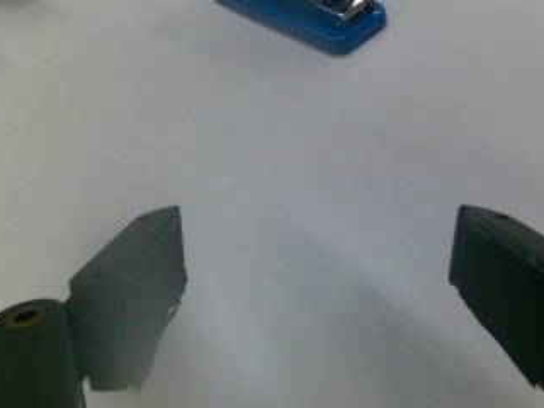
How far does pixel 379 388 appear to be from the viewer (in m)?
0.125

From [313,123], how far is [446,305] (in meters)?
0.110

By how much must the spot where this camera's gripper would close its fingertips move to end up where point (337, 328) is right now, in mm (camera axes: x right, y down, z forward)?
(12, 40, 25)

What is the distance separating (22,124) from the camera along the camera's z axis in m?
0.235

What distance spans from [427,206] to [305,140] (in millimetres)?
69

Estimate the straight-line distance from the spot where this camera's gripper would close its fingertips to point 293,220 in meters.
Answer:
0.054

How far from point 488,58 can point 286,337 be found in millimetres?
187

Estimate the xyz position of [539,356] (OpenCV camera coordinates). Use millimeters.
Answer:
(50, 29, 67)

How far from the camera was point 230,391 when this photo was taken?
0.132 metres

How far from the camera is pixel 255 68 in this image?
0.753 ft

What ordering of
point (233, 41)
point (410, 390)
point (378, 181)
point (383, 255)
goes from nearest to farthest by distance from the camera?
point (410, 390) → point (383, 255) → point (378, 181) → point (233, 41)

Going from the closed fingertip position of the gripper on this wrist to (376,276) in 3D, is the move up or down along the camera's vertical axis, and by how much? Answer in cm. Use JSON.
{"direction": "down", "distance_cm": 2.2}

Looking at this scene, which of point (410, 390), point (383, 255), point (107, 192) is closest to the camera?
point (410, 390)

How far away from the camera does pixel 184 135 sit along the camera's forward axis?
20.7 cm

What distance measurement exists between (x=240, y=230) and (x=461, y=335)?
0.097 metres

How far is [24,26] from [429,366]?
0.374 meters

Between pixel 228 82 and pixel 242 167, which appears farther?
pixel 228 82

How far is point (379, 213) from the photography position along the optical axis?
161mm

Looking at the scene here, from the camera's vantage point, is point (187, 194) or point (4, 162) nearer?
point (187, 194)

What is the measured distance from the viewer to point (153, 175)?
0.194 m

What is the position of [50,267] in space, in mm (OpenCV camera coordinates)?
(-102, 29, 173)

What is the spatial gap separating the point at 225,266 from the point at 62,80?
0.191 metres

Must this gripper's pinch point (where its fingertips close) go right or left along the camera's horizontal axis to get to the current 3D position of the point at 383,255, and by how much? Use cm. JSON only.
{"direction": "right", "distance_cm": 3.3}

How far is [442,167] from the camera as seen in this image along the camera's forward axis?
169 millimetres

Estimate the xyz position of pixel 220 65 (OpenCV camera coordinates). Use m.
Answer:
(-0.033, -0.089, 0.237)

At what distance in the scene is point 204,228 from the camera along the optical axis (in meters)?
0.171
